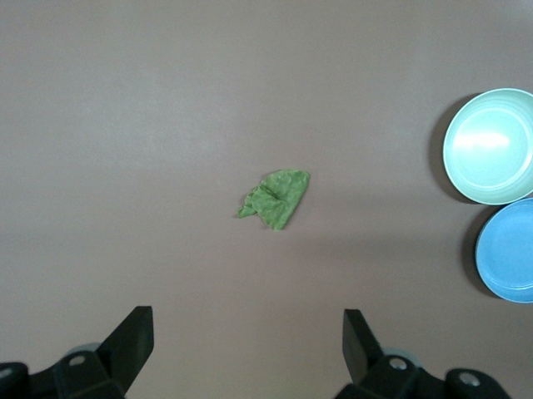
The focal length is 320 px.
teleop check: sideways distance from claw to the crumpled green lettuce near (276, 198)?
2 cm right
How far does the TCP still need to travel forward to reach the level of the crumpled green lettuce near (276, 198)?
41 cm
